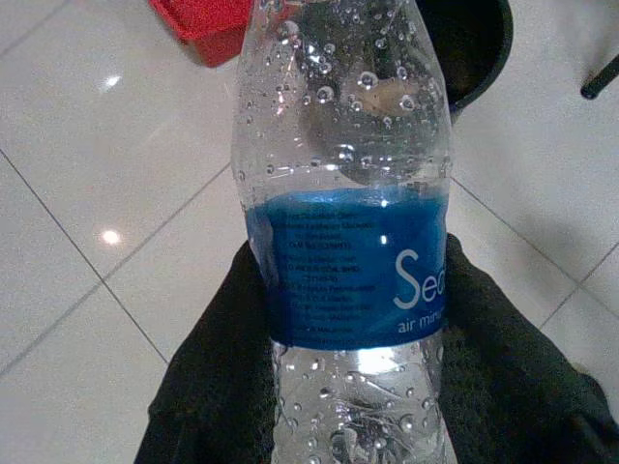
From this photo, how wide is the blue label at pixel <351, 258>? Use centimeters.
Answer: 3.4 centimeters
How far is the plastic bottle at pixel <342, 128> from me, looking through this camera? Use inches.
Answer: 3.0 inches
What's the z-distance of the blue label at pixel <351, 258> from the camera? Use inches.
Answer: 2.7 inches
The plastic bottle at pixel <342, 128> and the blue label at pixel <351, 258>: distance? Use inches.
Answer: 1.0 inches
